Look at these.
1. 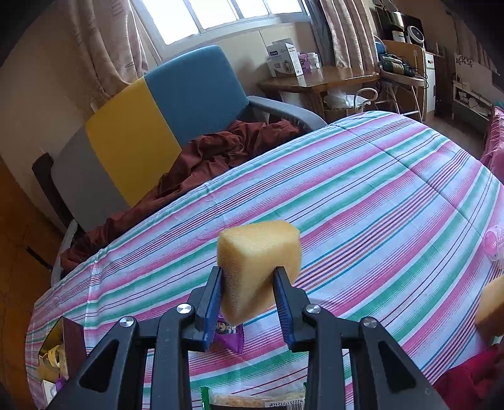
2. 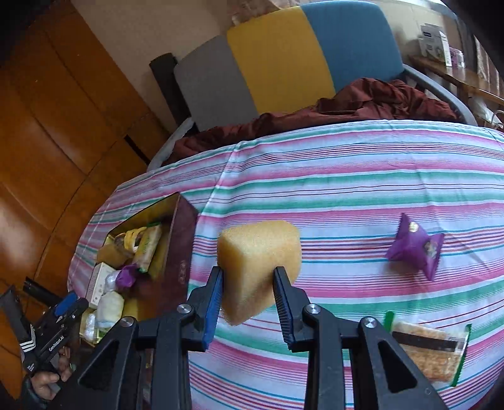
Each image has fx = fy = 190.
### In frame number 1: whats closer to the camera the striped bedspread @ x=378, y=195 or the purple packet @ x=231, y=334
the purple packet

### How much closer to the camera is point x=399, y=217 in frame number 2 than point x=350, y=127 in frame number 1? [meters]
0.192 m

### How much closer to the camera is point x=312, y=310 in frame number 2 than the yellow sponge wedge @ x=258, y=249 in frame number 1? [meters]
0.036 m

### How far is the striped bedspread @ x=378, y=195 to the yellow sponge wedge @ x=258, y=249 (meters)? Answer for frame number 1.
roughly 0.232 m

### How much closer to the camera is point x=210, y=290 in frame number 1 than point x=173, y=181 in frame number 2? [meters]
0.397 m

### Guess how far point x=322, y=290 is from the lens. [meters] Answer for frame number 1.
roughly 0.191 m

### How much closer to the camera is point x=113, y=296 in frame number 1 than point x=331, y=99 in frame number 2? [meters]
0.153 m

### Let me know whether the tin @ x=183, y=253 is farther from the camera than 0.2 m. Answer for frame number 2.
yes

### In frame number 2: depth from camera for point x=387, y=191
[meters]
roughly 0.212 m

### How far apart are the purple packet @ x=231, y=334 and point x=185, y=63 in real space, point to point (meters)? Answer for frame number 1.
roughly 0.971 m

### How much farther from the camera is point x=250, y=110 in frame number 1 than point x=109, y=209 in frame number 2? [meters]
0.108 m

